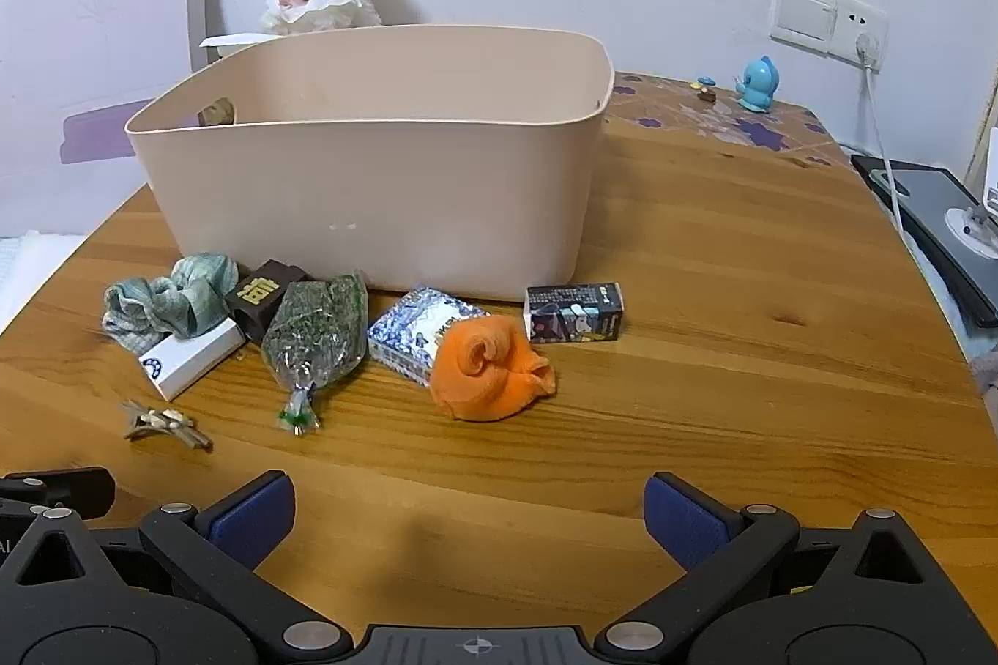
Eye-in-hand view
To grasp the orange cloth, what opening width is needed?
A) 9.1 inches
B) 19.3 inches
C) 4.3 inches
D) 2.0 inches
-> D
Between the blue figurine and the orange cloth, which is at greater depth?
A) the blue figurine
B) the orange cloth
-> A
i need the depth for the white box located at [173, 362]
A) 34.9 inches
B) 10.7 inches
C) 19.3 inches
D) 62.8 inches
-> B
